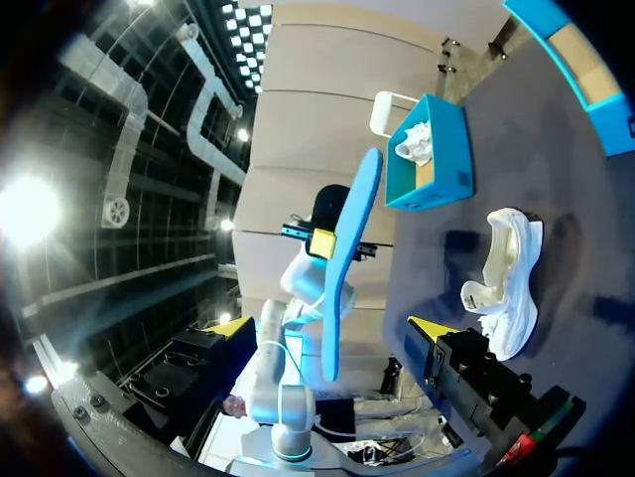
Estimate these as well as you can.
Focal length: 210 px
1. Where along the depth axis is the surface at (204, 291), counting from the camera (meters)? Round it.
5.2 m
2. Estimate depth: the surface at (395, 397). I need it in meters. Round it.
2.0 m
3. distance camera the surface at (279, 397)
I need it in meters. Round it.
0.4 m
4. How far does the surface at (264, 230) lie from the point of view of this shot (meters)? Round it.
1.7 m
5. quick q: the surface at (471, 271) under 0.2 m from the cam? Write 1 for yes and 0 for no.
0
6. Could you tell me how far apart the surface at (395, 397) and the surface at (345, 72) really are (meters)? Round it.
3.6 m
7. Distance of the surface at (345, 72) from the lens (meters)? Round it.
1.5 m
